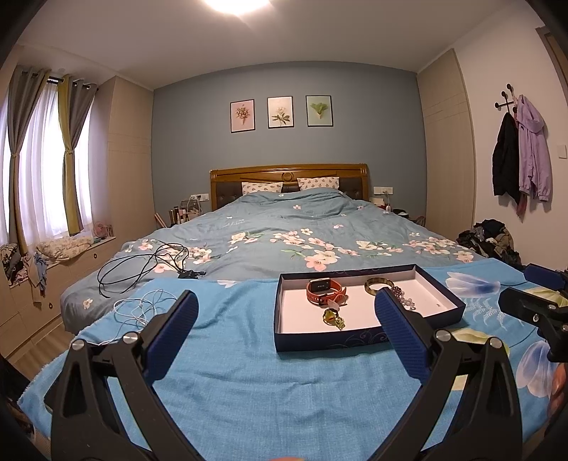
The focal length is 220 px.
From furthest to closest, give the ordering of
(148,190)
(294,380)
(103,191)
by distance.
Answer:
(148,190), (103,191), (294,380)

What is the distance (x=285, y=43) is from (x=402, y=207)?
235.8cm

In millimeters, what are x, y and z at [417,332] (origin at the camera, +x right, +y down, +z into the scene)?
(51, 41, 67)

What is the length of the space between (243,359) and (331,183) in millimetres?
2138

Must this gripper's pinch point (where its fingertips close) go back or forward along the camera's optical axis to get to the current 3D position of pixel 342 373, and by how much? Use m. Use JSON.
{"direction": "forward", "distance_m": 0.076}

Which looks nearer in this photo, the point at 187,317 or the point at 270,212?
the point at 187,317

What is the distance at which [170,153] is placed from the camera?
2.472m

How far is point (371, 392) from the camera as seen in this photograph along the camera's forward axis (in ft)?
0.565

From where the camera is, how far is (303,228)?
1.109 metres

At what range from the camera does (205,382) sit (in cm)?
19.1

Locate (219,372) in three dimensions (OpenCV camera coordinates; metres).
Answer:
(-0.079, 0.172, 0.210)

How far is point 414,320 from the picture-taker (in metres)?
0.074

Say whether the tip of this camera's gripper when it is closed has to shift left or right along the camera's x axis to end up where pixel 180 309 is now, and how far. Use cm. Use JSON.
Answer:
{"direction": "left", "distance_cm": 5.0}

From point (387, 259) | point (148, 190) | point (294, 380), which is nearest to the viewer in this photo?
point (294, 380)

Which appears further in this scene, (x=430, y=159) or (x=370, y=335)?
(x=430, y=159)

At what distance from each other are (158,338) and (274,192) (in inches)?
86.98

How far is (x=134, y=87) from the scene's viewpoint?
183.7 cm

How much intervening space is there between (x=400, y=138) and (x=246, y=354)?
9.088ft

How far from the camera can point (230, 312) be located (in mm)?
339

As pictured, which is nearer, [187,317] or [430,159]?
[187,317]

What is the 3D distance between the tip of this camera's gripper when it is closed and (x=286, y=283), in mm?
303

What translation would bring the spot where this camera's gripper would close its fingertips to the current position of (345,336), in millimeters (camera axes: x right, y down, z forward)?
(75, 102, 114)

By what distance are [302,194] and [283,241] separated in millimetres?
1364

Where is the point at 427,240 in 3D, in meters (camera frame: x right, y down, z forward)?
(0.704, 0.059, 0.920)

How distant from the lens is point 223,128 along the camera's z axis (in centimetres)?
236.5

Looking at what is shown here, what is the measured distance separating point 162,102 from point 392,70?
10.214ft

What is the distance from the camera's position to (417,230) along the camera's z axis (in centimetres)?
112.2
